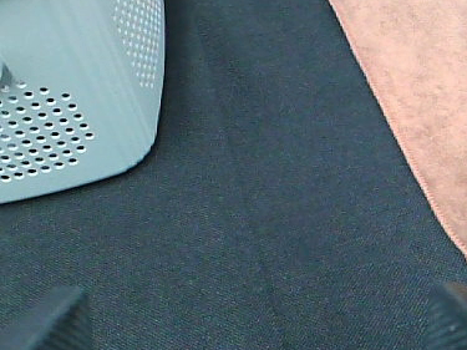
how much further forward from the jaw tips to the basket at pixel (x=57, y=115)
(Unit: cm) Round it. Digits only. 28
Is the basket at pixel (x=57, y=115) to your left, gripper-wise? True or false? True.
